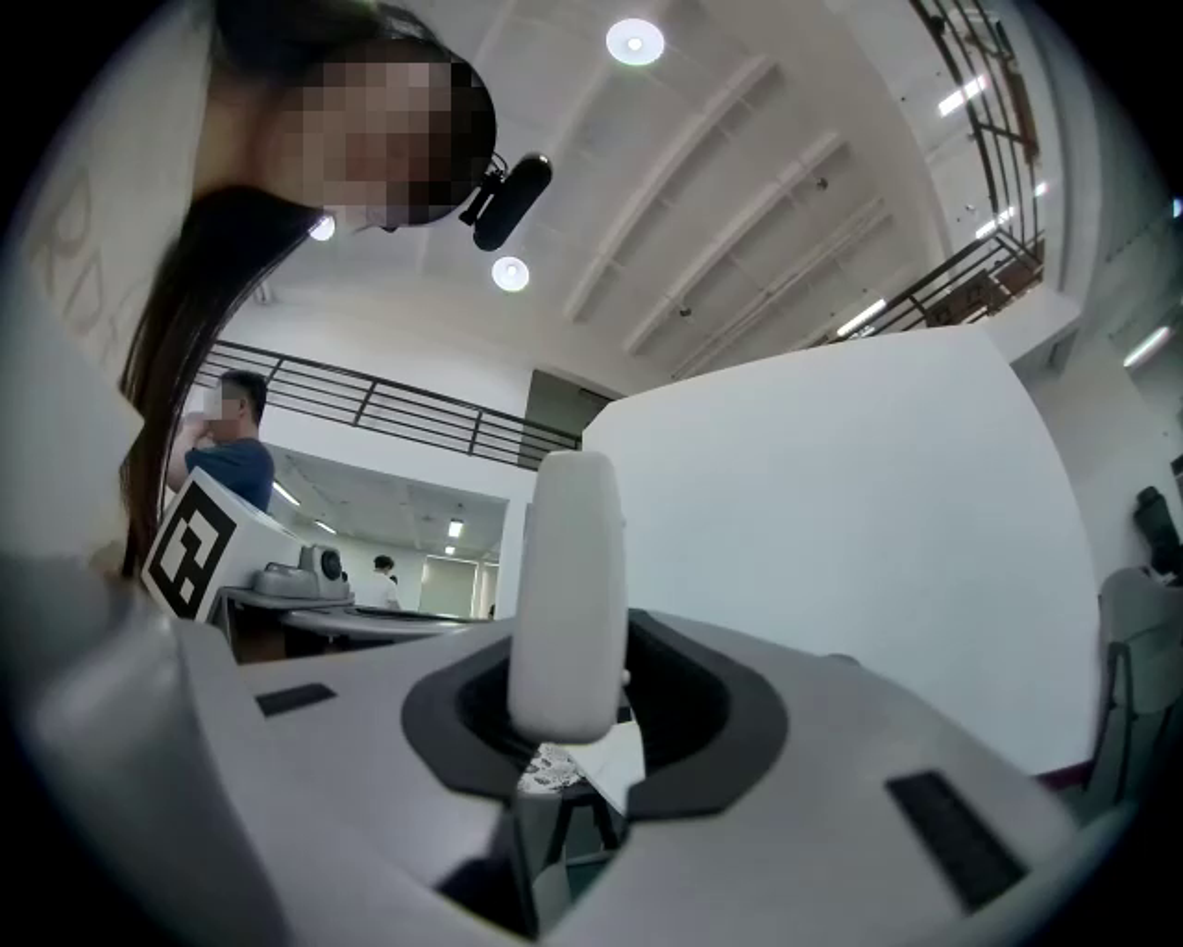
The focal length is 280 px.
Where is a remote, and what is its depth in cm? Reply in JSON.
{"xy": [562, 592], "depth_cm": 7.4}
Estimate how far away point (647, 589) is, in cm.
213.5
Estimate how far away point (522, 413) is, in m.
3.938
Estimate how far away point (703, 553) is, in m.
1.762
